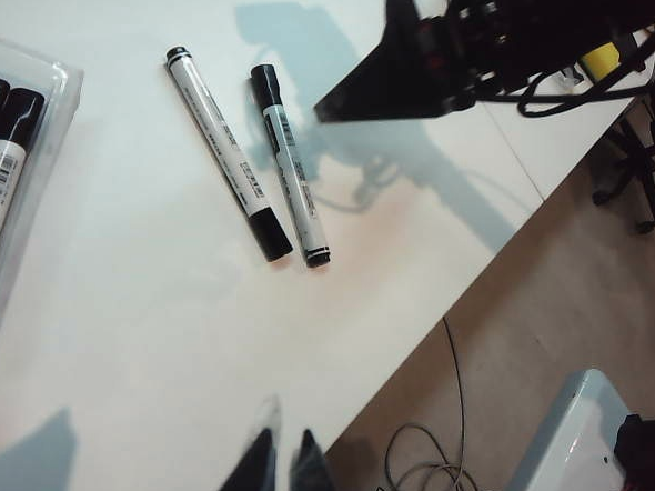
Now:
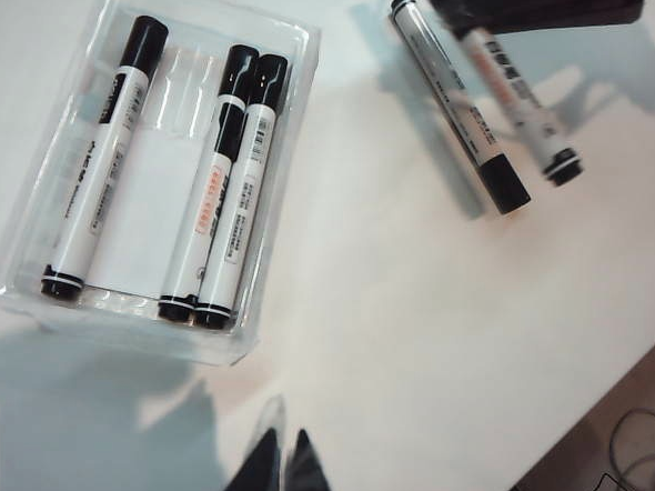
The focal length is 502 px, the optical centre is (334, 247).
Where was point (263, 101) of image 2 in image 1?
[10, 137]
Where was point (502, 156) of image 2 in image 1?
[269, 209]
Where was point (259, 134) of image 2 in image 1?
[2, 173]
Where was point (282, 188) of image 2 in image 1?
[27, 233]
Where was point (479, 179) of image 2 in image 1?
[248, 228]
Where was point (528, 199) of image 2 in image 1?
[290, 249]
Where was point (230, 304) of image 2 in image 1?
out of view
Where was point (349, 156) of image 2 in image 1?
[113, 200]
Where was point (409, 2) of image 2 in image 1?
[184, 56]
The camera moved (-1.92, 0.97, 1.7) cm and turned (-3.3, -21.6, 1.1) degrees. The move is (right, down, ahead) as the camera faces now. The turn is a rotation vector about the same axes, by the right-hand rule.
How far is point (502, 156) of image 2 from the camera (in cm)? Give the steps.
Same point in image 1: (269, 209)
Lens distortion: small
With the camera's turn undone = (269, 209) rotated by (3.3, 21.6, -1.1) degrees = (460, 178)
Parallax in x = 460 - 502 = -42 px
Pixels from centre = 460 - 334 = 126 px
Depth = (focal length · move right - pixels from centre · move ahead) / parallax = (502 · (-1.92) - 126 · 1.7) / (-42) = (-963.84 - 214.2) / (-42) = -1178.04 / (-42) = 28.0 cm
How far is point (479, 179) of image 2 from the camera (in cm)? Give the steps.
Same point in image 1: (248, 228)
Lens distortion: small
With the camera's turn undone = (248, 228) rotated by (3.3, 21.6, -1.1) degrees = (439, 198)
Parallax in x = 439 - 479 = -40 px
Pixels from centre = 439 - 334 = 105 px
Depth = (focal length · move right - pixels from centre · move ahead) / parallax = (502 · (-1.92) - 105 · 1.7) / (-40) = (-963.84 - 178.5) / (-40) = -1142.34 / (-40) = 28.6 cm
